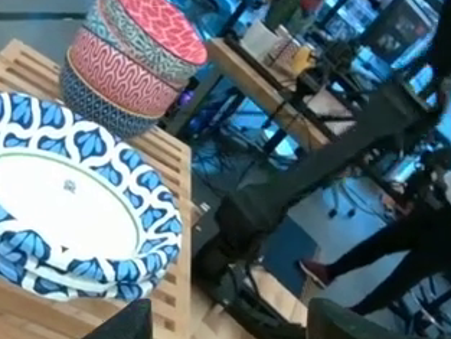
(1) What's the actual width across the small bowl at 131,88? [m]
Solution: 0.044 metres.
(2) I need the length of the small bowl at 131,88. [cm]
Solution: 11.1 centimetres.
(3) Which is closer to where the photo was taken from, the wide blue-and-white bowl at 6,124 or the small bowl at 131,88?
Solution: The wide blue-and-white bowl.
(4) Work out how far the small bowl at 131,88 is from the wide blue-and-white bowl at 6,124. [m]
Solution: 0.139 metres.
